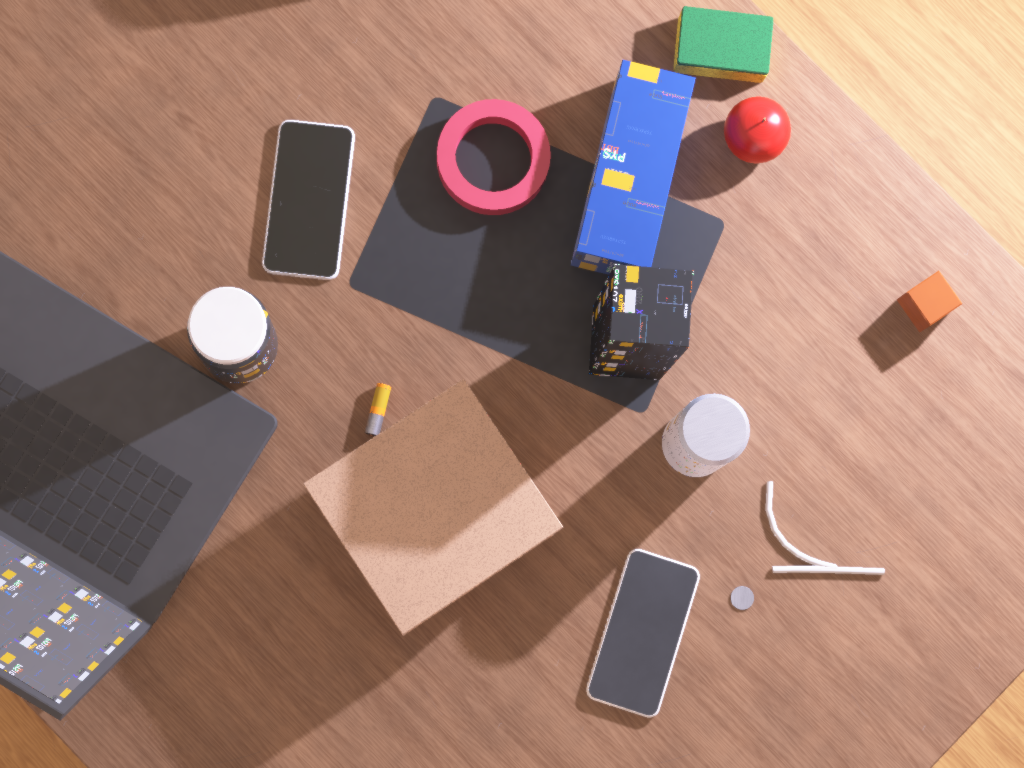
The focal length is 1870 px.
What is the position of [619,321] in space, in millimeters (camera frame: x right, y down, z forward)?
(94, -55, 1631)

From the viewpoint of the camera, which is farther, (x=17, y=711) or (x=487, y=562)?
(x=17, y=711)

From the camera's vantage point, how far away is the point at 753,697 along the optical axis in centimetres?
179.0

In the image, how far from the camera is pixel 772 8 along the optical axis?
2.80 meters

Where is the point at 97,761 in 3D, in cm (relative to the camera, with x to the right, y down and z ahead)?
(-38.8, 35.4, 175.1)

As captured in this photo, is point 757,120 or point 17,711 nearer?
point 757,120

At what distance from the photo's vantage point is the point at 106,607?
1.74 metres

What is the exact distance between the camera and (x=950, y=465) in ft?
6.01

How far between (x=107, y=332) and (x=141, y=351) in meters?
0.04

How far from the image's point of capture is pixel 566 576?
5.897ft

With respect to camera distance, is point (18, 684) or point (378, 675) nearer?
point (18, 684)

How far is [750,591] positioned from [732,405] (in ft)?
0.68

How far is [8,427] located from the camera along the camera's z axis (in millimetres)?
1778

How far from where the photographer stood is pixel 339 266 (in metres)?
1.83

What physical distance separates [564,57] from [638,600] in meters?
0.55

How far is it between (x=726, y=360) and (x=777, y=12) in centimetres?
111.4

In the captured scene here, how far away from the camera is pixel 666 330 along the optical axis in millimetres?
1632
